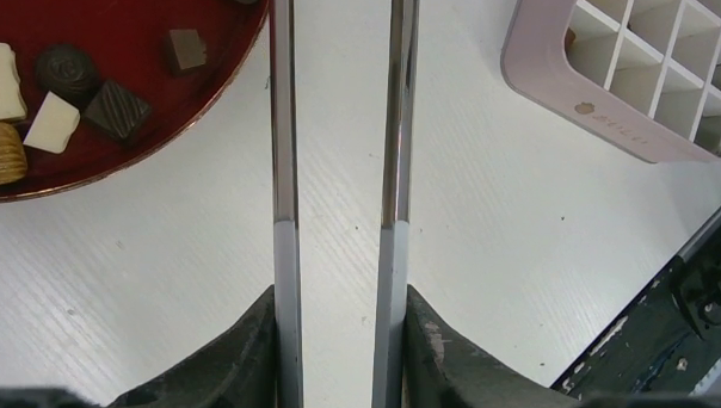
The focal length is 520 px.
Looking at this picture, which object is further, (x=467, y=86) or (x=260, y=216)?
(x=467, y=86)

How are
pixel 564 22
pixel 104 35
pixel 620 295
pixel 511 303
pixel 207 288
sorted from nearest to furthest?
pixel 104 35, pixel 207 288, pixel 564 22, pixel 511 303, pixel 620 295

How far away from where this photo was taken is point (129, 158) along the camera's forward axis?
0.253 meters

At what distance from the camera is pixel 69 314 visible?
0.267 m

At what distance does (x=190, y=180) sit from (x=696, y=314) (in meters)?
0.435

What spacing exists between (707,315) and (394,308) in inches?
17.57

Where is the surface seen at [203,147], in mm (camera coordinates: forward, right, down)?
(290, -89, -32)

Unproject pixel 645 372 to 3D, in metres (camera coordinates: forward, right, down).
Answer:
(0.438, 0.243, 0.145)

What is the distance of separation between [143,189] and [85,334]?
0.084 m

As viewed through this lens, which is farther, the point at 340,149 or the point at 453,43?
the point at 453,43

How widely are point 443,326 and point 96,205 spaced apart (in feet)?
0.748

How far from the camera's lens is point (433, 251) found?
0.352 m

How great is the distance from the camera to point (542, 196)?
386 millimetres

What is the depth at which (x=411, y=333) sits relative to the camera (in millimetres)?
111

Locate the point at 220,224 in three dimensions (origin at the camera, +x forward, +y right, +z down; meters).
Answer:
(0.295, -0.081, 0.012)

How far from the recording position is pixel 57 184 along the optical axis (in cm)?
24.1

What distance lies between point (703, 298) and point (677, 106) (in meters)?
0.181

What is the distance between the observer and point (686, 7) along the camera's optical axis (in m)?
0.362

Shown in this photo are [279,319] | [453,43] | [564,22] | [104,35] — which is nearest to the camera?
[279,319]

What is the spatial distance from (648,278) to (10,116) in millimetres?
464

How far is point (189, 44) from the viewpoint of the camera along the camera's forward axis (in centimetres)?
26.1

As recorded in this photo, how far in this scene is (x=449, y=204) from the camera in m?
0.355
